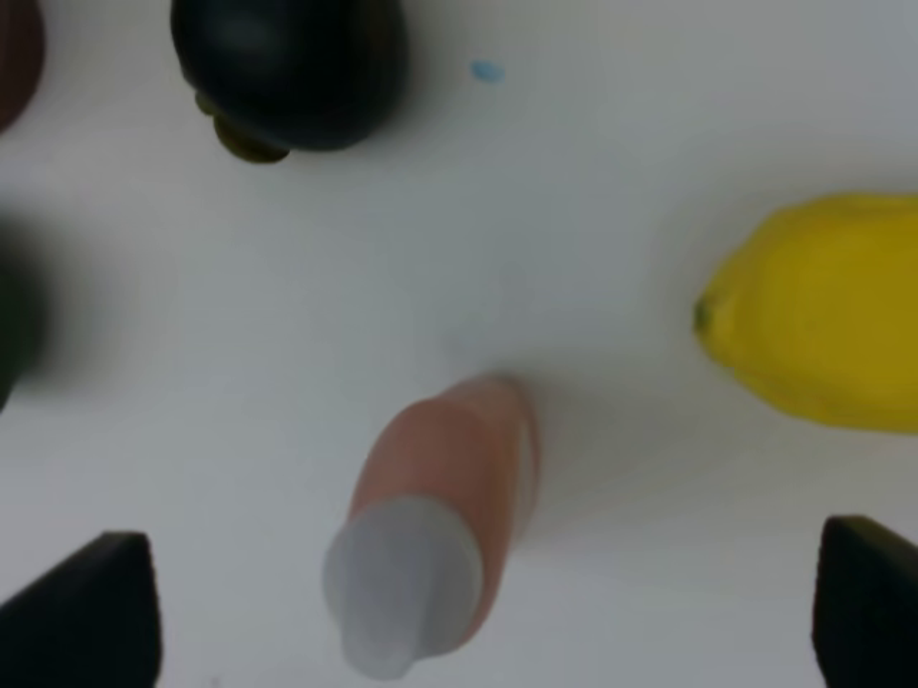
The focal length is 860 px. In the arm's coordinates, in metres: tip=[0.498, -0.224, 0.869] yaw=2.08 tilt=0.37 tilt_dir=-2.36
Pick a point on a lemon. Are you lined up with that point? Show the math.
Lemon: pixel (826, 307)
Spot straight below the gripper: (513, 478)
Offset right in the image ≈ 0.073 m
Offset up in the image ≈ 0.038 m
Image right, in the arm's axes = (cos(yaw), sin(yaw)) = (cos(2.08), sin(2.08)) = (-0.487, 0.873)
Image up, in the arm's axes = (-sin(yaw), cos(yaw)) = (-0.873, -0.487)
Move = offset right × image right + offset up × image up = 0.073 × (-0.487, 0.873) + 0.038 × (-0.873, -0.487) = (-0.069, 0.045) m
Target = tip + move = (0.498, -0.224) + (-0.069, 0.045) = (0.429, -0.179) m
Distance to move = √((-0.069)² + 0.045²) = 0.082 m
Lined up (within 0.02 m)? 0.082 ≥ 0.02, so no
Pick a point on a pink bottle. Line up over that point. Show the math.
Pink bottle: pixel (429, 531)
Spot straight below the gripper: (513, 478)
Offset right in the image ≈ -0.014 m
Offset up in the image ≈ -0.004 m
Image right, in the arm's axes = (cos(yaw), sin(yaw)) = (cos(2.08), sin(2.08)) = (-0.487, 0.873)
Image up, in the arm's axes = (-sin(yaw), cos(yaw)) = (-0.873, -0.487)
Move = offset right × image right + offset up × image up = -0.014 × (-0.487, 0.873) + (-0.004) × (-0.873, -0.487) = (0.010, -0.010) m
Target = tip + move = (0.498, -0.224) + (0.010, -0.010) = (0.508, -0.234) m
Distance to move = √(0.010² + (-0.010)²) = 0.014 m
Lined up before moving (within 0.02 m)? 0.014 < 0.02, so yes
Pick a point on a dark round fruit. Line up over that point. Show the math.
Dark round fruit: pixel (287, 73)
Spot straight below the gripper: (513, 478)
Offset right in the image ≈ -0.055 m
Offset up in the image ≈ 0.095 m
Image right, in the arm's axes = (cos(yaw), sin(yaw)) = (cos(2.08), sin(2.08)) = (-0.487, 0.873)
Image up, in the arm's axes = (-sin(yaw), cos(yaw)) = (-0.873, -0.487)
Move = offset right × image right + offset up × image up = -0.055 × (-0.487, 0.873) + 0.095 × (-0.873, -0.487) = (-0.056, -0.094) m
Target = tip + move = (0.498, -0.224) + (-0.056, -0.094) = (0.442, -0.318) m
Distance to move = √((-0.056)² + (-0.094)²) = 0.109 m
Lined up before moving (within 0.02 m)? 0.109 ≥ 0.02, so no
